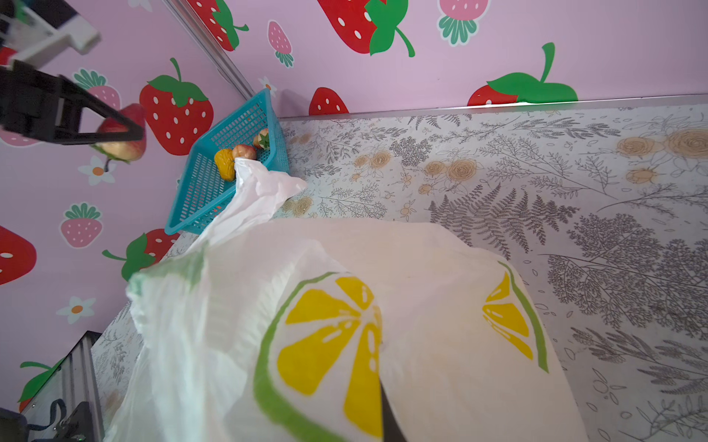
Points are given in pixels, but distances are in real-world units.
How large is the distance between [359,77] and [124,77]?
1.824ft

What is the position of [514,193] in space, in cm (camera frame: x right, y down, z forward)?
(20.5, -2.5, 30.7)

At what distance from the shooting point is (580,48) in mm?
312

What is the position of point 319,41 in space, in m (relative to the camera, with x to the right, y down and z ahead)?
(-0.063, -0.338, 0.515)

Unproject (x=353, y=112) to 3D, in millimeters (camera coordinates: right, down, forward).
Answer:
(8, -241, 624)

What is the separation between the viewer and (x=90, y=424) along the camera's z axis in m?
0.430

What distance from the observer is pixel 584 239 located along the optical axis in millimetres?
249

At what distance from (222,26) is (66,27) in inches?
17.49

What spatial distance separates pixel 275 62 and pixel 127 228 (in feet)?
1.809

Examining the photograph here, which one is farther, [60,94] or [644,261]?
[60,94]

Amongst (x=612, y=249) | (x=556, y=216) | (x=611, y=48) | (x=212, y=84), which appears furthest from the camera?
(x=212, y=84)

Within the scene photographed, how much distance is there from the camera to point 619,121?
0.967 ft

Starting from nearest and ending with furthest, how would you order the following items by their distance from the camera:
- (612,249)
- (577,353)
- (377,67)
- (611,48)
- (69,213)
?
1. (577,353)
2. (612,249)
3. (611,48)
4. (377,67)
5. (69,213)

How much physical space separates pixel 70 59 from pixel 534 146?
0.879 m

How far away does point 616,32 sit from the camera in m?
0.286

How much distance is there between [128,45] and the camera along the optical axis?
579 mm

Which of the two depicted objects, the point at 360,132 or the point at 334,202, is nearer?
the point at 334,202

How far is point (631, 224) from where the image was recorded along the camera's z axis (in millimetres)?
238

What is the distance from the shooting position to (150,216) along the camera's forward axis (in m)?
0.667

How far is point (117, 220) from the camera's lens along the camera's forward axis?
2.031ft

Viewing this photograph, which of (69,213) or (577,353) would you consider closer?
(577,353)

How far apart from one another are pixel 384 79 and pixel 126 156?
1.452ft

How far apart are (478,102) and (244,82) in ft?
2.193
